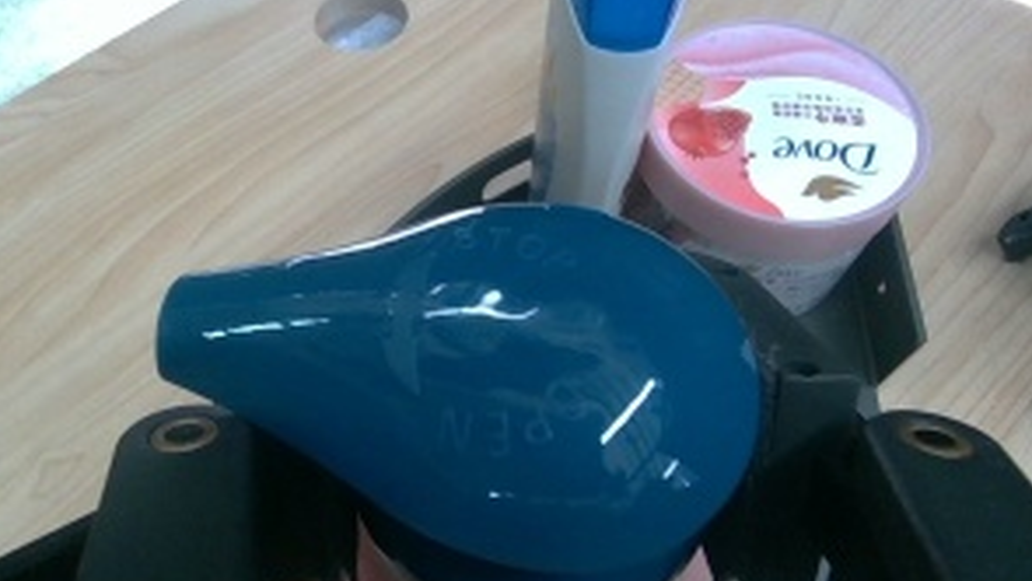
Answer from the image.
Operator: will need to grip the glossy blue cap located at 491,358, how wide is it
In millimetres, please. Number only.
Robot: 44
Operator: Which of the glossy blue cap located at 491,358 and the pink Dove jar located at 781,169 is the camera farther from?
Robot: pink Dove jar
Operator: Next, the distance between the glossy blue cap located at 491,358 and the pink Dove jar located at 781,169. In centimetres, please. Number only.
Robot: 21.3
